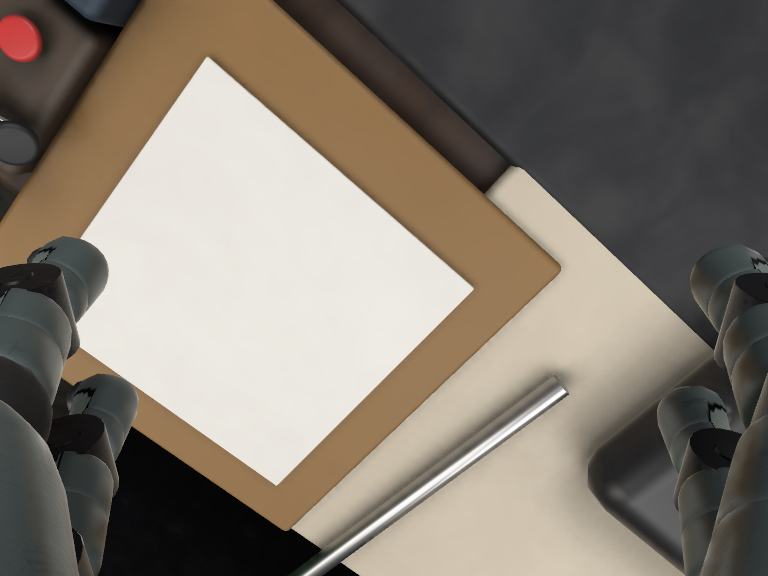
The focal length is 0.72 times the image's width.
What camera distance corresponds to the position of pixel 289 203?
29.4 cm

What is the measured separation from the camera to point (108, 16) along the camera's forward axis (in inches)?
10.05

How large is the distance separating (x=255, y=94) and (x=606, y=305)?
0.220 metres

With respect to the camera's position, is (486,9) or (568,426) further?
(568,426)

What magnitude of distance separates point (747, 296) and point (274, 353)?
0.262 meters

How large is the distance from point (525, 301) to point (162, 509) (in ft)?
3.144

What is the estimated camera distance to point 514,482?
1.177ft

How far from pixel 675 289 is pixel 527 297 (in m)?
0.082

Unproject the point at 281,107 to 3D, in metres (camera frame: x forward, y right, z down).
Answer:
(0.281, -0.051, -0.090)

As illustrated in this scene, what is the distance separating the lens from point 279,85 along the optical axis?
0.910ft

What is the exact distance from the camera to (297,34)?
26.9 cm

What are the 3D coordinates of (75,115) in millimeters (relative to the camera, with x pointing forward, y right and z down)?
(286, -157, -88)

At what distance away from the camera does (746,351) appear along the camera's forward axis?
0.291ft

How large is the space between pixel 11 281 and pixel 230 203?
7.84 inches

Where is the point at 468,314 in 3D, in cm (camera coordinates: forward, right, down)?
(31.5, 4.7, 1.5)

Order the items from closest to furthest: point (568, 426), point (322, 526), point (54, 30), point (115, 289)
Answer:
point (54, 30) < point (115, 289) < point (568, 426) < point (322, 526)

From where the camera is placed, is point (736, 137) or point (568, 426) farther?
point (568, 426)

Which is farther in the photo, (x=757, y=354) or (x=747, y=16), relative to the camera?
(x=747, y=16)

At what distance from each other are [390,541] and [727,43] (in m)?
0.347

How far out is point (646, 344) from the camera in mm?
323

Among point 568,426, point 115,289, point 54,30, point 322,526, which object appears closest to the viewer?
point 54,30

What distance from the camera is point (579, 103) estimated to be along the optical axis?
0.279 m

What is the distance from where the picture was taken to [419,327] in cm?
31.6
